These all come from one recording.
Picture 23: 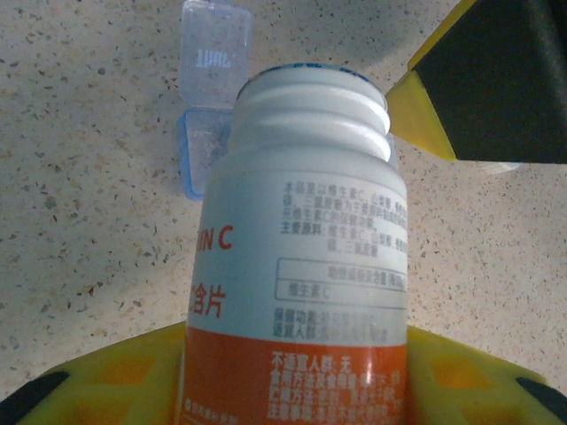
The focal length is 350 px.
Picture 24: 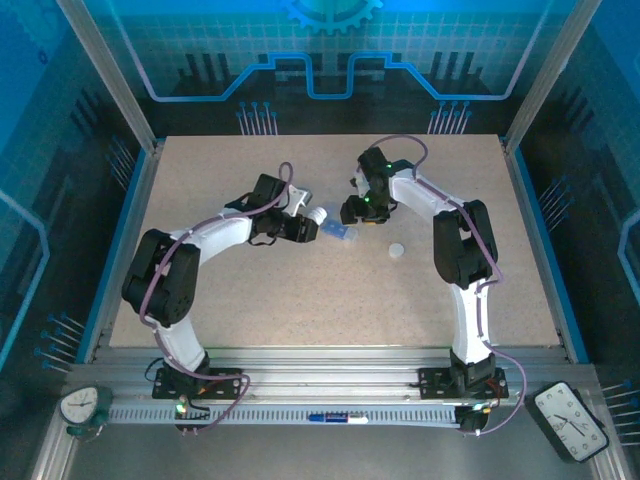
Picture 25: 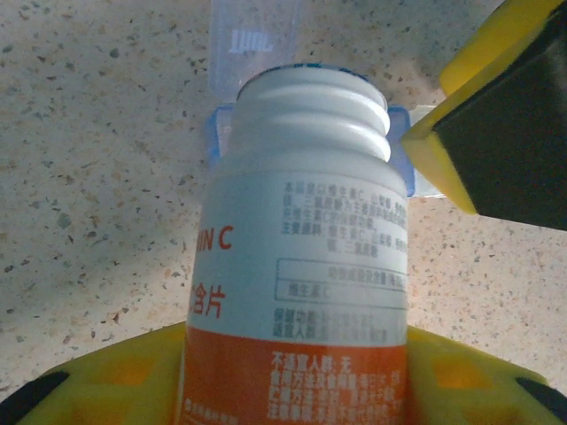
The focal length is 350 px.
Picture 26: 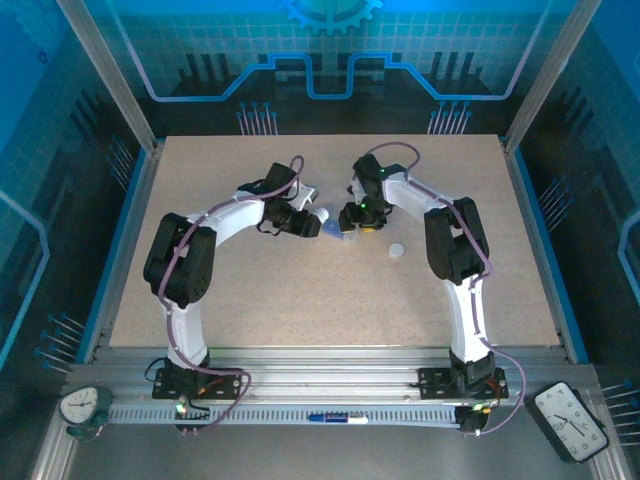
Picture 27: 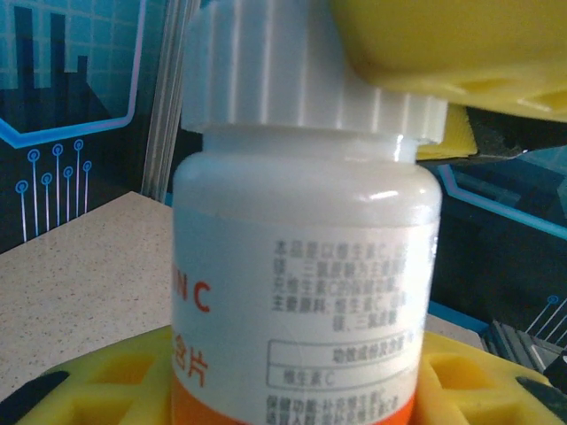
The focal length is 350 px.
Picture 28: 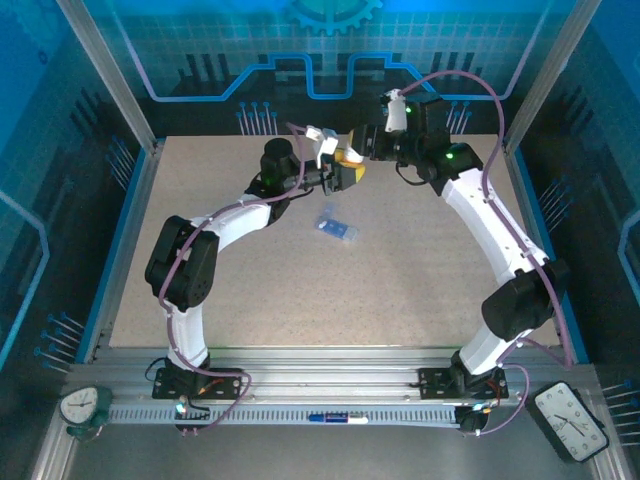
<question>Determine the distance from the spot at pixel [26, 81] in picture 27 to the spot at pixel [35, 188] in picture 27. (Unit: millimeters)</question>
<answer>141 mm</answer>
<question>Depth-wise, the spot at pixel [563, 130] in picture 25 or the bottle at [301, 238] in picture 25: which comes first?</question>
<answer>the bottle at [301, 238] in picture 25</answer>
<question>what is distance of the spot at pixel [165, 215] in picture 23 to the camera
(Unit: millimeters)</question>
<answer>157 mm</answer>
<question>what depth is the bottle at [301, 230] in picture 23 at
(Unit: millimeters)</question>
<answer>57 mm</answer>
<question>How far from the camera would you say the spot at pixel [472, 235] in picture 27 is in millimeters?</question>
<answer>606 mm</answer>
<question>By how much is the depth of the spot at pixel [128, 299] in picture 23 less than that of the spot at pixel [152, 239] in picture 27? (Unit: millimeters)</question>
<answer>423 mm</answer>
